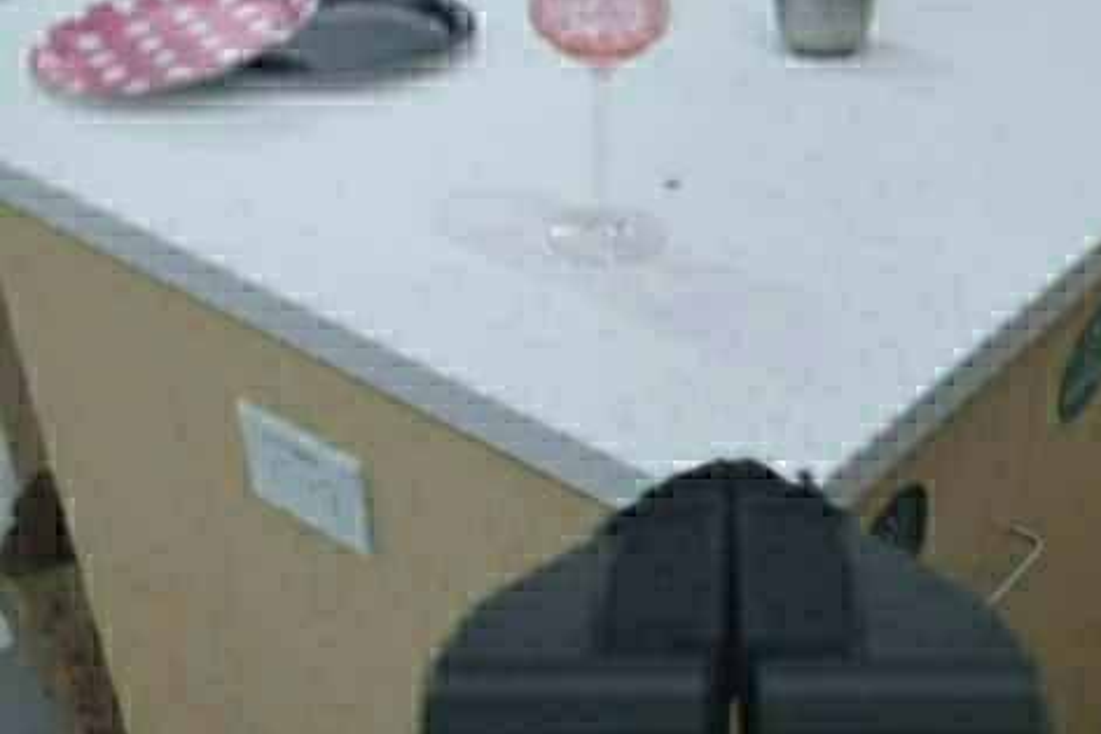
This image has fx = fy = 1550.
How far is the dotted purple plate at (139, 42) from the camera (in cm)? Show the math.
True span ~ 21.1 cm
Edges: (31, 67), (316, 2)
Span in pixels = sqrt((316 - 31)**2 + (67 - 2)**2) = 292 px
Depth = focal length * true span / span in pixels = 1550 * 21.1 / 292 = 112.0 cm
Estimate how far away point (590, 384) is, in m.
0.824
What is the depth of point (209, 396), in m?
1.041
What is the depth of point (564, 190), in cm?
101.3
